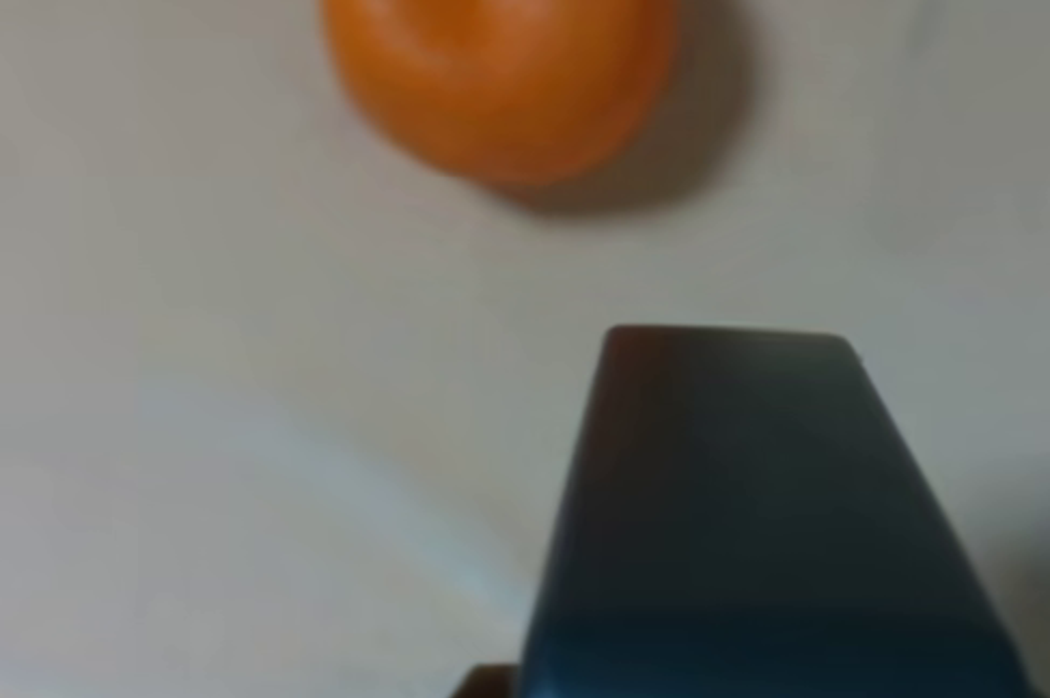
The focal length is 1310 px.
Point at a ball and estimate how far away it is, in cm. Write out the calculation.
Pixel: (503, 37)
Edges: (328, 46), (675, 46)
Size in pixels = 675 - 328 = 347 px
True size ≈ 7.1 cm
Distance = focal length × true size / size in pixels = 1310 × 7.1 / 347 = 26.8 cm
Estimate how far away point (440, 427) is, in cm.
30.6
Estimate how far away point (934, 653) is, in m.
0.088
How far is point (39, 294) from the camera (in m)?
0.312
